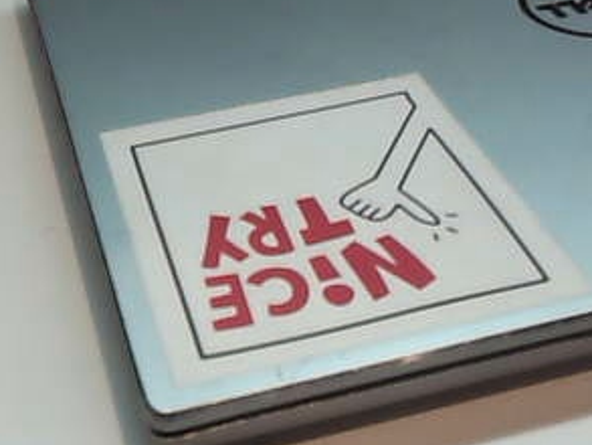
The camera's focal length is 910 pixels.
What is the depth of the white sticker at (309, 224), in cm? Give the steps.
True span ≈ 8.9 cm
Edges: (136, 260), (506, 184)
Span in pixels = √((506 − 136)² + (260 − 184)²) = 378 px
Distance from the camera = focal length × true span ÷ span in pixels = 910 × 8.9 ÷ 378 = 21.4 cm
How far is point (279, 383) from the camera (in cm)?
17.8
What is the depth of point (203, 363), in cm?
18.2
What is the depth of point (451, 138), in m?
0.23
